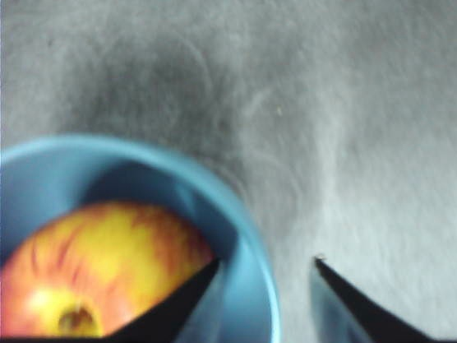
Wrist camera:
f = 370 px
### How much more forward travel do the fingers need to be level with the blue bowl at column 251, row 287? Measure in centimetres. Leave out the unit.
0.9

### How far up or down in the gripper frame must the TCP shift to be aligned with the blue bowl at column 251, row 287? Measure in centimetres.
1.5 down

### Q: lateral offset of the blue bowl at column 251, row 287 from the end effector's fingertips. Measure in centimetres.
0.7 left

